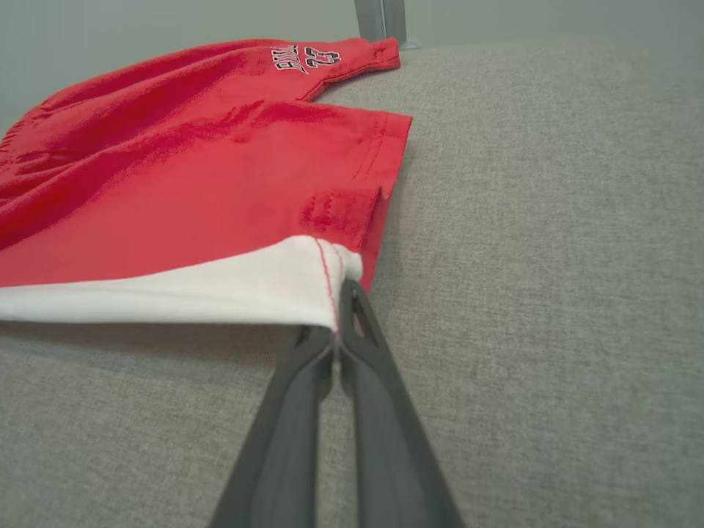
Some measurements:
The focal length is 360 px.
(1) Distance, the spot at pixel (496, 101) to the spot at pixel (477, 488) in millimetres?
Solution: The vector from the spot at pixel (496, 101) to the spot at pixel (477, 488) has a length of 185 millimetres.
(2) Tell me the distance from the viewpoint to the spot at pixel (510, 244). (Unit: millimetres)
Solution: Relative to the camera, the spot at pixel (510, 244) sits at a depth of 147 millimetres.
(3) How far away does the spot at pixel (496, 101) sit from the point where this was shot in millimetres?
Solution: Looking through the camera, the spot at pixel (496, 101) is about 202 millimetres away.
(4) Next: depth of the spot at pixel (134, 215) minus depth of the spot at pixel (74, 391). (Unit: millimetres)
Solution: The distance from the camera to the spot at pixel (134, 215) exceeds that to the spot at pixel (74, 391) by 52 millimetres.
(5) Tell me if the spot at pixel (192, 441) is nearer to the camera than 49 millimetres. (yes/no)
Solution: no
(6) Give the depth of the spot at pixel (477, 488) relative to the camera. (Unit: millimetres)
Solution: The image puts the spot at pixel (477, 488) at a depth of 105 millimetres.
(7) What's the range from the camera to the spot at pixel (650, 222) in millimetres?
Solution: The estimated depth of the spot at pixel (650, 222) from the camera is 144 millimetres.
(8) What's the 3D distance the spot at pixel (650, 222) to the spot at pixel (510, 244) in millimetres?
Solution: The spot at pixel (650, 222) and the spot at pixel (510, 244) are 52 millimetres apart.
